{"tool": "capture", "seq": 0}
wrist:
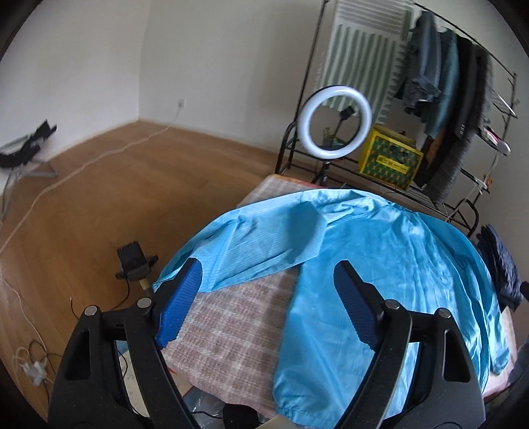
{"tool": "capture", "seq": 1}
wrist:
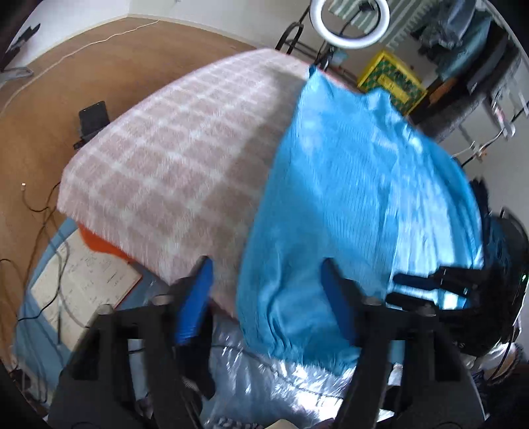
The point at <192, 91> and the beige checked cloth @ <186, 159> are 0.14m apart.
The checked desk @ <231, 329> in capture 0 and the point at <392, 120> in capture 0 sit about 1.30m from each other.
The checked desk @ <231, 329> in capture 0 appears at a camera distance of 0.28m.
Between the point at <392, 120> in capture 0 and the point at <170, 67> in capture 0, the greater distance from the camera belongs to the point at <170, 67> in capture 0.
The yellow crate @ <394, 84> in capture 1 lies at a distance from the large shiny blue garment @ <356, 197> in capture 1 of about 0.98m.
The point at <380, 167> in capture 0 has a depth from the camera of 0.97m.
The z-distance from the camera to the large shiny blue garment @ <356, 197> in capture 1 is 0.23m.
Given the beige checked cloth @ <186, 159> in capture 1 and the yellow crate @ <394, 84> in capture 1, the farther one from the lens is the yellow crate.
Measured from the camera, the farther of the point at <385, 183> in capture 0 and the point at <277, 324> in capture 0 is the point at <385, 183> in capture 0.
